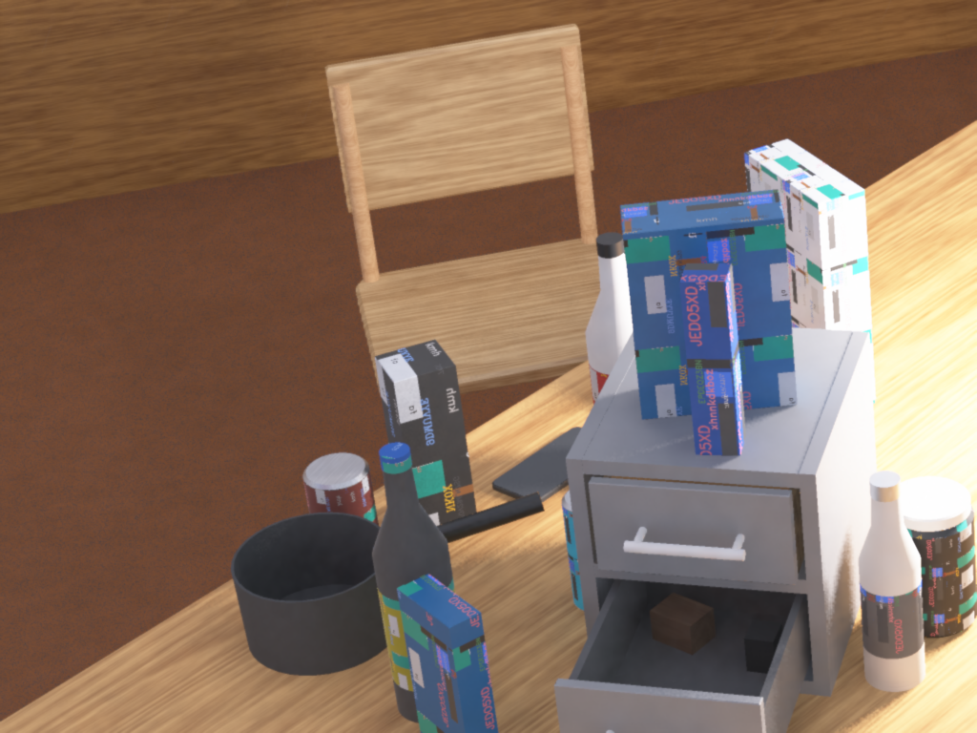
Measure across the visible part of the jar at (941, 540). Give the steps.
Actual size ≈ 16.0 cm
Edge pixels: (933, 477), (953, 634)
Size in pixels = √((953 - 933)² + (634 - 477)²) = 158 px
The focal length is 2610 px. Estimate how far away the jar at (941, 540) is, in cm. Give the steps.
Distance from the camera = focal length × actual size / size in pixels = 2610 × 16.0 / 158 = 264.3 cm
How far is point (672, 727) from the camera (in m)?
2.448
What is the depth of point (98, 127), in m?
5.901
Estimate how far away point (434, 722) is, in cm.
254.6
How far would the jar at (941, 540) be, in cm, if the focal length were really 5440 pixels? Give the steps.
Distance from the camera = focal length × actual size / size in pixels = 5440 × 16.0 / 158 = 550.9 cm
